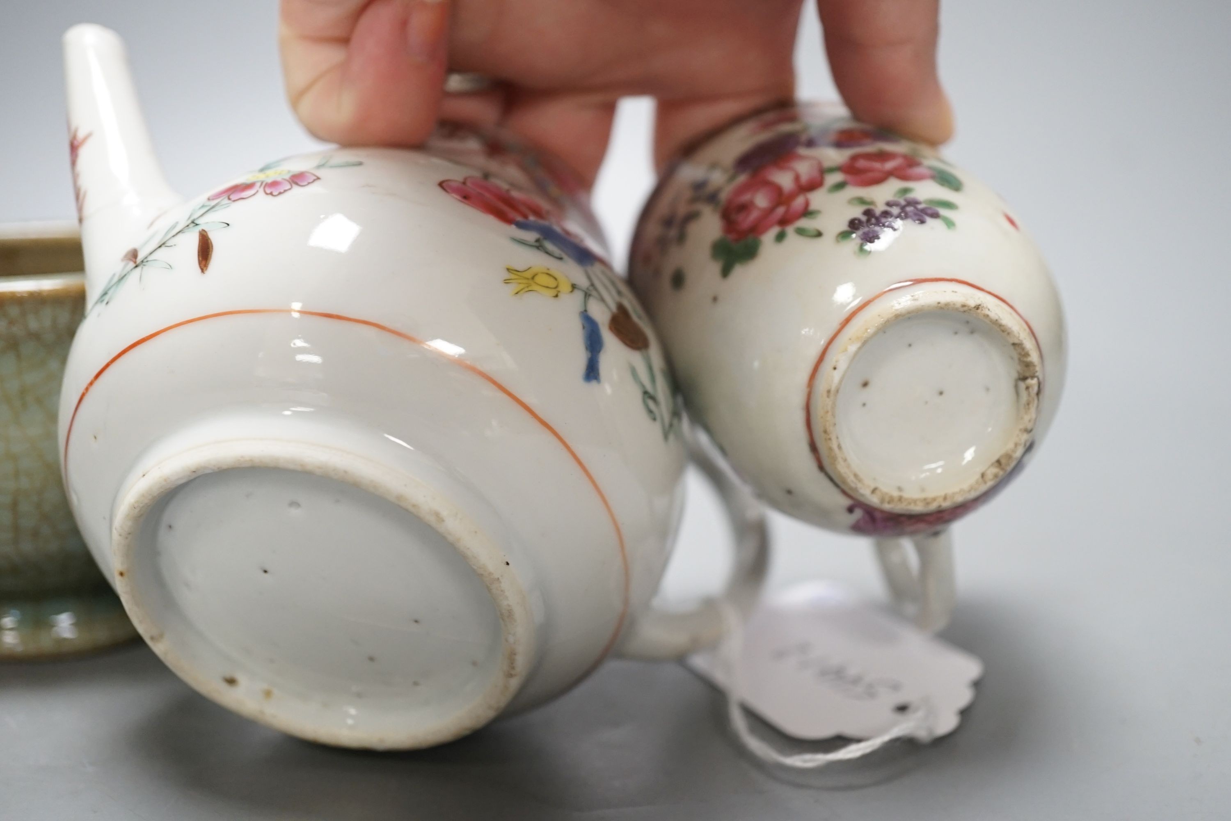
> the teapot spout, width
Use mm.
17 mm
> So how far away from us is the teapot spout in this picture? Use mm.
374 mm
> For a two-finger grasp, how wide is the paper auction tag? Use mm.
31 mm
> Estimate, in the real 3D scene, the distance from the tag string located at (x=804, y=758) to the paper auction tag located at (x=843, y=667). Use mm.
47 mm
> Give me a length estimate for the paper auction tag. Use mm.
62 mm
